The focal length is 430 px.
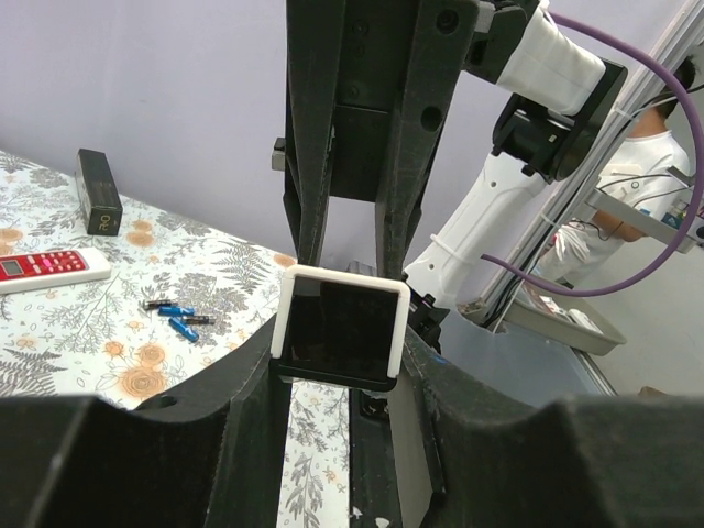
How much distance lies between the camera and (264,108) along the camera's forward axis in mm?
718

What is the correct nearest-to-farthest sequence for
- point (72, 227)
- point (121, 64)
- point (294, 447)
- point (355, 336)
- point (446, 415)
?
point (446, 415) < point (355, 336) < point (294, 447) < point (72, 227) < point (121, 64)

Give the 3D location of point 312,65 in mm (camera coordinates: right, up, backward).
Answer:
(-11, 73, -156)

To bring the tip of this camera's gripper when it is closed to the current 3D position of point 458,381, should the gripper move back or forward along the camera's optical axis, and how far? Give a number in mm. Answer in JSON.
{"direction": "back", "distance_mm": 64}

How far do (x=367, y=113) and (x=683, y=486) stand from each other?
0.17 meters

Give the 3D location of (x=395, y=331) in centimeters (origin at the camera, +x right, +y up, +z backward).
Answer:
(1.2, -1.4, -9.6)

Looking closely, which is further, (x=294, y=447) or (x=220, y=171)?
(x=220, y=171)

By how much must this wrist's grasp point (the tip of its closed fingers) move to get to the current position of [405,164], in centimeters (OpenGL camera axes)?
(2.5, 5.7, -1.3)

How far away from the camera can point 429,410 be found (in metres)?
0.07

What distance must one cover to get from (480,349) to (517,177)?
1.323 ft

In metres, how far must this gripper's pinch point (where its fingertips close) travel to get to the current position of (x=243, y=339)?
0.44

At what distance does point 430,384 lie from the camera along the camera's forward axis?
8.3 cm

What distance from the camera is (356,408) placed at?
1.780ft

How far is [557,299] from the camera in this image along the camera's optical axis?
1120 mm

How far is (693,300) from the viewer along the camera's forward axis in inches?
66.57

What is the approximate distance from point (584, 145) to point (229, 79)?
533 millimetres

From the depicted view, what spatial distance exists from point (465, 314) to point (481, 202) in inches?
16.57

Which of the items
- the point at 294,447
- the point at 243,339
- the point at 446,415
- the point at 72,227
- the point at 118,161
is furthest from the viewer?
the point at 118,161

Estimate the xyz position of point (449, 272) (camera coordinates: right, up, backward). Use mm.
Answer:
(127, -5, -519)

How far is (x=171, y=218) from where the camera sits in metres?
0.74

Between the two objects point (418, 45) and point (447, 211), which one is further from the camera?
point (447, 211)

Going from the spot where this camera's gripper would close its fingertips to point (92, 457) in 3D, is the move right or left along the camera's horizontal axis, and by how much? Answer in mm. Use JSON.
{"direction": "left", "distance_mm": 20}

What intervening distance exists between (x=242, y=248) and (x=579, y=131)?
532 millimetres

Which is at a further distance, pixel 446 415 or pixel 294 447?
pixel 294 447

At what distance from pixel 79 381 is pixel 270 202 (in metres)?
0.46

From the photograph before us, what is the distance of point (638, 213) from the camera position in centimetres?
74.6

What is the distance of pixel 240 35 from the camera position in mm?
666
